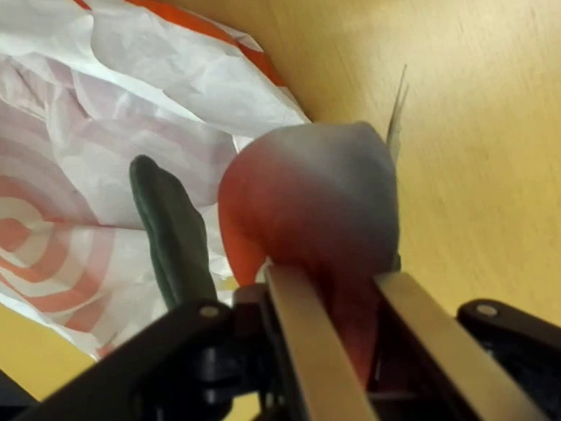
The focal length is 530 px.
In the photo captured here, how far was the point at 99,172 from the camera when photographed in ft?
1.451

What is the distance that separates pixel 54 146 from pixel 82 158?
0.024m

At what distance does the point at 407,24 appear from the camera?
1.207ft

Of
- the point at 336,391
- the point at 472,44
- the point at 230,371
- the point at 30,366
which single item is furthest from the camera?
the point at 30,366

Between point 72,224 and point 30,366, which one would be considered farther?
point 30,366

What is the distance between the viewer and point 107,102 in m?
0.390

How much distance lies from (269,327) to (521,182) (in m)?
0.371

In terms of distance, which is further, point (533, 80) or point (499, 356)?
point (533, 80)

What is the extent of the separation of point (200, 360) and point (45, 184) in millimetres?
391

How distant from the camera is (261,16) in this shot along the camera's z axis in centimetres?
37.9

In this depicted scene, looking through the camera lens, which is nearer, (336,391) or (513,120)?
(336,391)

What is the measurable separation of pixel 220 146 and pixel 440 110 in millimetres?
165

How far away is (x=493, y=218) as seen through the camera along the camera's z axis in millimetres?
464

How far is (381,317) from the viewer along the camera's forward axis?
0.128m

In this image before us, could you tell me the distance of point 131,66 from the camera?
320 millimetres

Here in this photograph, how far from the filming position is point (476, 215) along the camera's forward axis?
464 millimetres

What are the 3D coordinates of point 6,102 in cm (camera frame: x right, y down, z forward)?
(-22.6, -9.0, 41.1)

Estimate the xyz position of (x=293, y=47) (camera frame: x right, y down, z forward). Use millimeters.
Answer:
(9, -120, 391)

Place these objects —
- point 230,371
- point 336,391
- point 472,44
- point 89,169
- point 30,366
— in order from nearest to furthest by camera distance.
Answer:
1. point 336,391
2. point 230,371
3. point 472,44
4. point 89,169
5. point 30,366

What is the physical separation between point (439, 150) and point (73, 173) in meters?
0.302

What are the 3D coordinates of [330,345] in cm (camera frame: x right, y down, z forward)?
(0.9, 2.5, 10.0)

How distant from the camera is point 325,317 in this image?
0.368 ft

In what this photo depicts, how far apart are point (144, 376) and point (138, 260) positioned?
38.3cm
